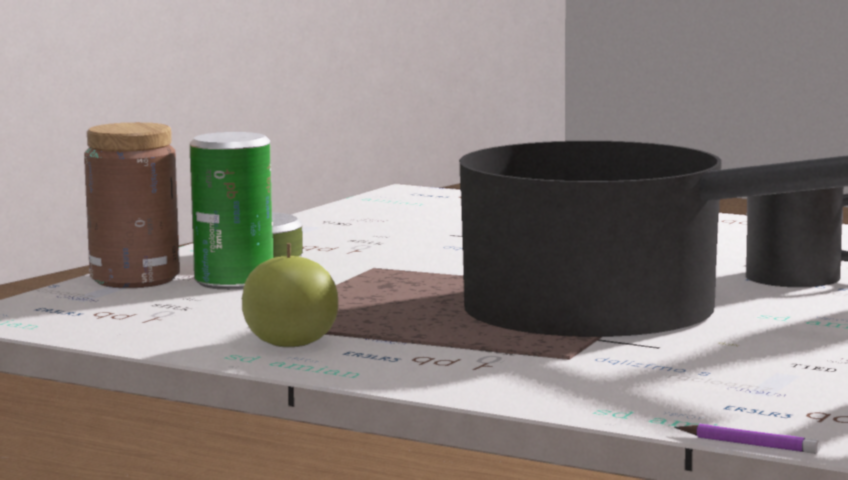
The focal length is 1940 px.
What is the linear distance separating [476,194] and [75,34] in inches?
150.57

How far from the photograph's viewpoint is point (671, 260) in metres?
1.411

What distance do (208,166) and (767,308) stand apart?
0.459 metres

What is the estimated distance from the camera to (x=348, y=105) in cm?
597.3

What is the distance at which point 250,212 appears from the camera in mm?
1574

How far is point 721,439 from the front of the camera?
45.88 inches

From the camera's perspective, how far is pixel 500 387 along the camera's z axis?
50.79 inches

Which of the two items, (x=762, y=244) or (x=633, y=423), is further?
(x=762, y=244)

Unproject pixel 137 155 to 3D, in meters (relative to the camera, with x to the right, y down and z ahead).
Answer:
(-0.232, -0.069, 1.570)

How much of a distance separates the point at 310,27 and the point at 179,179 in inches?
26.59

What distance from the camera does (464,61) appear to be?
20.968ft

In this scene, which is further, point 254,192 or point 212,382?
point 254,192

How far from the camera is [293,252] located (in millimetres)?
1680

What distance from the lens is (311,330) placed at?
137.7 cm

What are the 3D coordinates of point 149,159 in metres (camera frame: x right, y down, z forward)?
(-0.223, -0.065, 1.573)

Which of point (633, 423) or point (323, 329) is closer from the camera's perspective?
point (633, 423)

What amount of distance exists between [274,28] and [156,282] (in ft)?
13.592
